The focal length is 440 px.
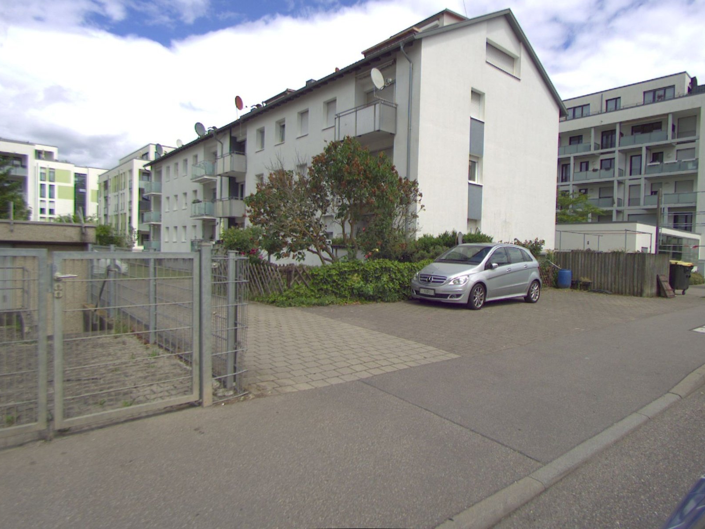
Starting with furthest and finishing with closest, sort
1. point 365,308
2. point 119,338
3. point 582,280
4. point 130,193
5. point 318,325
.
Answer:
1. point 130,193
2. point 582,280
3. point 365,308
4. point 318,325
5. point 119,338

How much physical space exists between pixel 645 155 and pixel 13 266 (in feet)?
157

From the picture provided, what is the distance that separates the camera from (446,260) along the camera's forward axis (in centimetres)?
1087

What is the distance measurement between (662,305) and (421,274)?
24.1 feet

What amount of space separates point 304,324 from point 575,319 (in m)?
5.79

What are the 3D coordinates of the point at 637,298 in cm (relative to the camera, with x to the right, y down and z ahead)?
(892, 104, 1348)

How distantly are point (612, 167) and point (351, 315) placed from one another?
44324 mm

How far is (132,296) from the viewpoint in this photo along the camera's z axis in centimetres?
338

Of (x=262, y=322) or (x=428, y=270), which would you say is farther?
(x=428, y=270)

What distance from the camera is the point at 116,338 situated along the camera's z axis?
6348 millimetres

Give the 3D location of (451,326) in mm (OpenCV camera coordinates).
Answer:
(1754, 1052, 7664)

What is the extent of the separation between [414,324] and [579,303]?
6.54 metres

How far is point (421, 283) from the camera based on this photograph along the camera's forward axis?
10.7 metres

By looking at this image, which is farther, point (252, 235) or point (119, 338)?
point (252, 235)

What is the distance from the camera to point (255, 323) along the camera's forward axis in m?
7.35

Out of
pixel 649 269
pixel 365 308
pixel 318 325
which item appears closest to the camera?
pixel 318 325

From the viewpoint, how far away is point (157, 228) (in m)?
44.4

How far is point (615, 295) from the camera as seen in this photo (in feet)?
46.5

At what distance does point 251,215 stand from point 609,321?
8.27 meters

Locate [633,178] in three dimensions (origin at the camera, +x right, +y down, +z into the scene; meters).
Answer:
(28.16, -8.29, 42.96)

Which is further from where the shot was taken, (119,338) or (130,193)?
(130,193)

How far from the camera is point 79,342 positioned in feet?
20.2

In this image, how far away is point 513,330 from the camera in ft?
24.7
